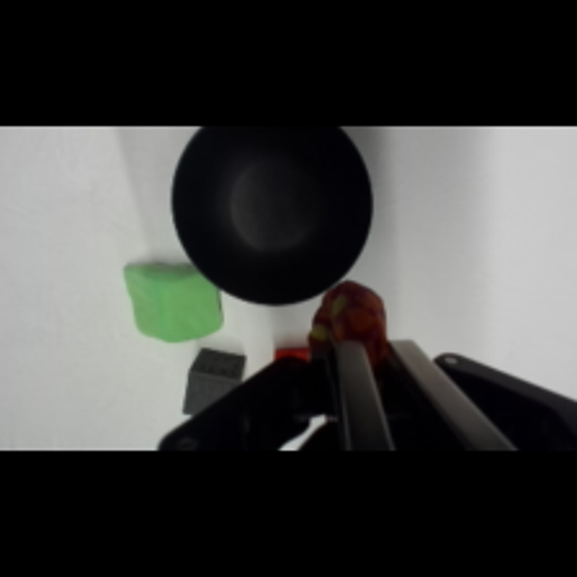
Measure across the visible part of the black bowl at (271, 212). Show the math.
Physical size ≈ 17.6 cm
Opposite edges: (173, 216), (369, 216)
Size in the image = 369 - 173 = 196 px
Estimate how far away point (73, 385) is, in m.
0.394
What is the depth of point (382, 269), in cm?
34.8
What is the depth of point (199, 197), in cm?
30.0
